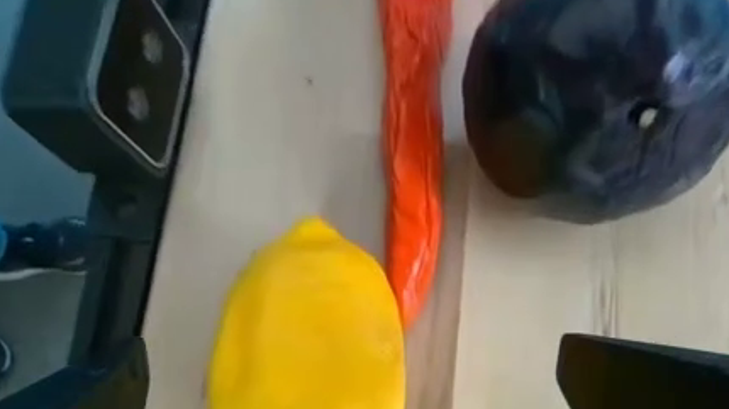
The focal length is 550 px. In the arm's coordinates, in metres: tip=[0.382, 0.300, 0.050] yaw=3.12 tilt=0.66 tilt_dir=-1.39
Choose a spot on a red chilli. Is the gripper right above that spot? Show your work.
Red chilli: pixel (417, 128)
Going straight down, the gripper lands at: (364, 364)
Gap right in the picture ~ 0.016 m
Gap up in the picture ~ 0.071 m
Picture right, in the arm's axes = (cos(yaw), sin(yaw)) = (cos(3.12), sin(3.12)) = (-1.000, 0.022)
Picture up, in the arm's axes = (-sin(yaw), cos(yaw)) = (-0.022, -1.000)
Move = gap right * picture right + gap up * picture up = 0.016 * (-1.000, 0.022) + 0.071 * (-0.022, -1.000) = (-0.018, -0.071) m
Goal = tip + move = (0.382, 0.300) + (-0.018, -0.071) = (0.364, 0.229) m
Distance to move = sqrt((-0.018)**2 + (-0.071)**2) = 0.073 m
Lined up (within 0.02 m)? 0.073 >= 0.02, so no
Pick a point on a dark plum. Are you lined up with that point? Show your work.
Dark plum: pixel (609, 84)
Going straight down, the gripper lands at: (364, 364)
Gap right in the picture ~ 0.055 m
Gap up in the picture ~ 0.057 m
Picture right, in the arm's axes = (cos(yaw), sin(yaw)) = (cos(3.12), sin(3.12)) = (-1.000, 0.022)
Picture up, in the arm's axes = (-sin(yaw), cos(yaw)) = (-0.022, -1.000)
Move = gap right * picture right + gap up * picture up = 0.055 * (-1.000, 0.022) + 0.057 * (-0.022, -1.000) = (-0.056, -0.056) m
Goal = tip + move = (0.382, 0.300) + (-0.056, -0.056) = (0.326, 0.244) m
Distance to move = sqrt((-0.056)**2 + (-0.056)**2) = 0.079 m
Lined up (within 0.02 m)? 0.079 >= 0.02, so no
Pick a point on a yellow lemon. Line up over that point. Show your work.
Yellow lemon: pixel (307, 365)
Going straight down, the gripper lands at: (364, 364)
Gap right in the picture ~ -0.012 m
Gap up in the picture ~ 0.000 m
Picture right, in the arm's axes = (cos(yaw), sin(yaw)) = (cos(3.12), sin(3.12)) = (-1.000, 0.022)
Picture up, in the arm's axes = (-sin(yaw), cos(yaw)) = (-0.022, -1.000)
Move = gap right * picture right + gap up * picture up = -0.012 * (-1.000, 0.022) + 0.000 * (-0.022, -1.000) = (0.012, 0.000) m
Goal = tip + move = (0.382, 0.300) + (0.012, 0.000) = (0.394, 0.300) m
Distance to move = sqrt(0.012**2 + 0.000**2) = 0.012 m
Lined up already (within 0.02 m)? 0.012 < 0.02, so yes
